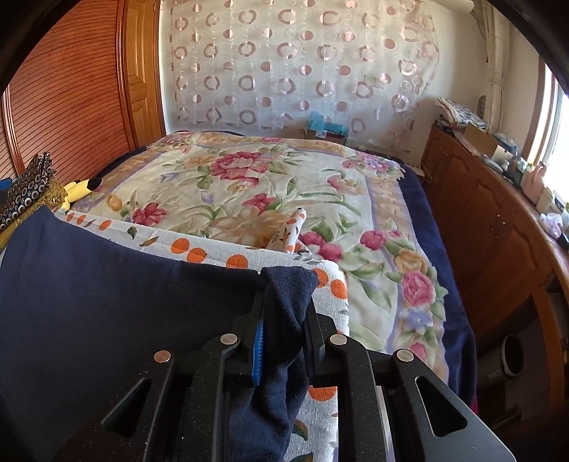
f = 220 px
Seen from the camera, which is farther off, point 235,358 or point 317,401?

point 317,401

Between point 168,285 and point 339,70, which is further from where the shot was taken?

point 339,70

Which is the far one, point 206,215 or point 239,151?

point 239,151

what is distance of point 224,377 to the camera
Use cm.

6

